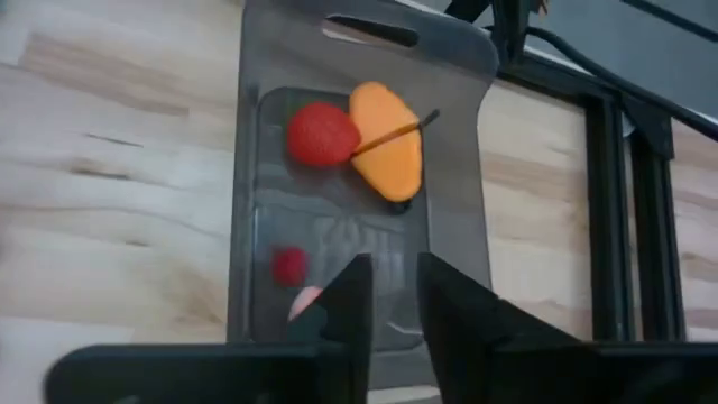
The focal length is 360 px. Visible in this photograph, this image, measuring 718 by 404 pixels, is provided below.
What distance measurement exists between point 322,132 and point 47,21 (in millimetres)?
175

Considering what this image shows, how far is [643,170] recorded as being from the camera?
13.09 inches

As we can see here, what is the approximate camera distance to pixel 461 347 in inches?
2.71

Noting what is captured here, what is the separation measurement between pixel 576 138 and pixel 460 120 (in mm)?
123

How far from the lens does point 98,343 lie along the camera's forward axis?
190 mm

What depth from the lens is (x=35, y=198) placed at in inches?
7.64

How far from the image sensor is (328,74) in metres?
0.263

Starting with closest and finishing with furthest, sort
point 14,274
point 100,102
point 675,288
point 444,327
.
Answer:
point 444,327, point 14,274, point 100,102, point 675,288

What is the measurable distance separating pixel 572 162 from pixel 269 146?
0.860 feet

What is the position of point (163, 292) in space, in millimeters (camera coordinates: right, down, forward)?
(-112, 49, 204)

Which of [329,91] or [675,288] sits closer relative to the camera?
[329,91]

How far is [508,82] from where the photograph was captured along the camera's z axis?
31.7cm

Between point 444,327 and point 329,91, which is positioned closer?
point 444,327

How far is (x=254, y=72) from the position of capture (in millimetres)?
246

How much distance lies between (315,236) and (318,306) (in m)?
0.167

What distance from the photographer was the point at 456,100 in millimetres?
280

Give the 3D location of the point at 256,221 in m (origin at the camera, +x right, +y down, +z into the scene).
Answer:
(-0.065, 0.011, 0.227)
